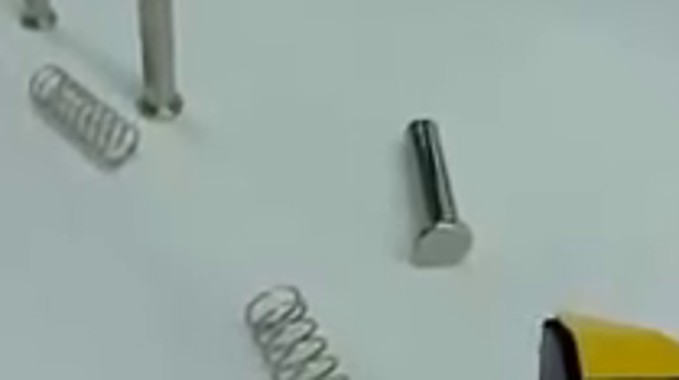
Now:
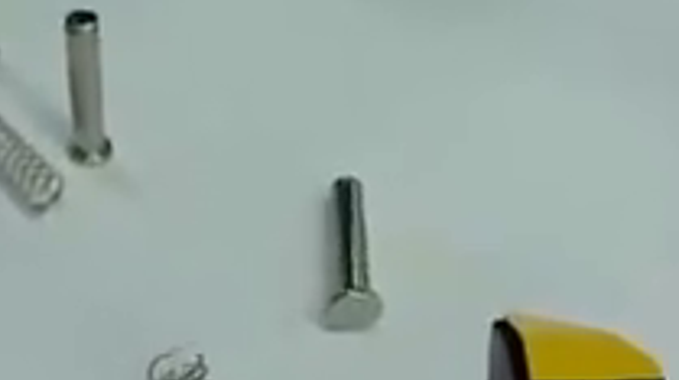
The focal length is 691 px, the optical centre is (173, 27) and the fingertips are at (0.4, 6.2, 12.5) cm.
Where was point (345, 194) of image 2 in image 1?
[422, 136]
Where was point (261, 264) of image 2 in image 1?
[346, 206]
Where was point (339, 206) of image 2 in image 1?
[417, 147]
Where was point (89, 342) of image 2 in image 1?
[172, 291]
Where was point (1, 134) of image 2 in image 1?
[70, 93]
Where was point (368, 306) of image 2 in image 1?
[458, 239]
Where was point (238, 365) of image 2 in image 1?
[336, 302]
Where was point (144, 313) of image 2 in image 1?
[230, 258]
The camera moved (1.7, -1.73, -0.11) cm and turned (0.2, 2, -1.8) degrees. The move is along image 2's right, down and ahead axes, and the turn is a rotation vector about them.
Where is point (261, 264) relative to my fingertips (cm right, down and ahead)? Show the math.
Match in image 1: (346, 206)
Lens distortion: small
With the camera's turn undone = (346, 206) rotated by (-0.2, -2, 1.8) degrees = (315, 212)
Disparity in x = 315 − 261 = 54 px
Pixels from centre = 315 − 173 = 142 px
Depth = (focal length × move right − pixels from centre × move ahead) ÷ disparity = (691 × 1.7 − 142 × (-0.11)) ÷ 54 = (1174.7 − (-15.62)) ÷ 54 = 1190.32 ÷ 54 = 22.0 cm
Right of the camera ≈ 2.9 cm
Down from the camera ≈ 7.9 cm
Offset = (right, down, depth) − fingertips = (2.9, 7.9, 22.0) − (0.4, 6.2, 12.5) = (2.5, 1.7, 9.5) cm
Would the fingertips close on that exact spot? no
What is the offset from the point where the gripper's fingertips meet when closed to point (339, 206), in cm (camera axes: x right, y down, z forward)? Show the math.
Match in image 1: (417, 147)
Lens distortion: large, but it has little effect on this depth
With the camera's turn undone = (417, 147) rotated by (-0.2, -2, 1.8) degrees = (386, 155)
Disparity in y = 155 − 206 = -51 px
Pixels from centre = 155 − 27 = 128 px
Depth = (focal length × move down − pixels from centre × move ahead) ÷ disparity = (691 × (-1.73) − 128 × (-0.11)) ÷ (-51) = (-1195.43 − (-14.08)) ÷ (-51) = -1181.35 ÷ (-51) = 23.2 cm
Right of the camera ≈ 5.8 cm
Down from the camera ≈ 6.3 cm
Offset = (right, down, depth) − fingertips = (5.8, 6.3, 23.2) − (0.4, 6.2, 12.5) = (5.4, 0.1, 10.7) cm
Would the fingertips close on that exact spot? no
